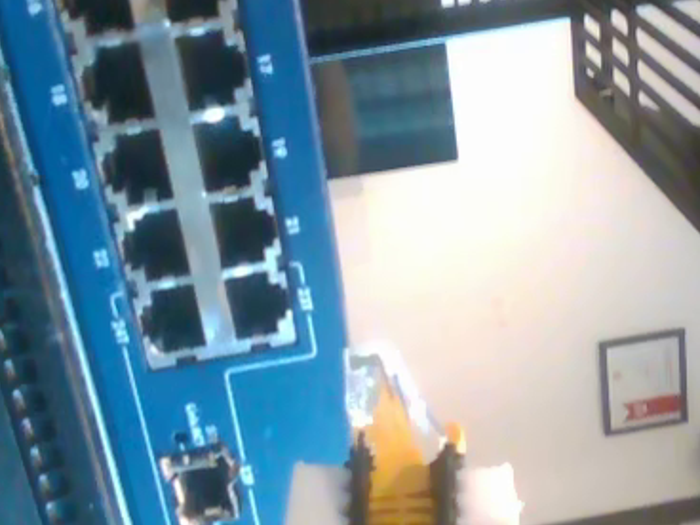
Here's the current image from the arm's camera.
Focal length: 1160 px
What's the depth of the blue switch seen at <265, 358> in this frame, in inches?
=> 8.0
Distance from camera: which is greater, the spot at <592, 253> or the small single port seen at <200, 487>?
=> spot at <592, 253>
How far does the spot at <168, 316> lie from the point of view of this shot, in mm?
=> 198
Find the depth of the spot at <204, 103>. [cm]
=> 18.2
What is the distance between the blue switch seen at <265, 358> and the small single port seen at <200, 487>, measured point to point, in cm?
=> 2.8
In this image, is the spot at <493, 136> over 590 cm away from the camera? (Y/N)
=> N
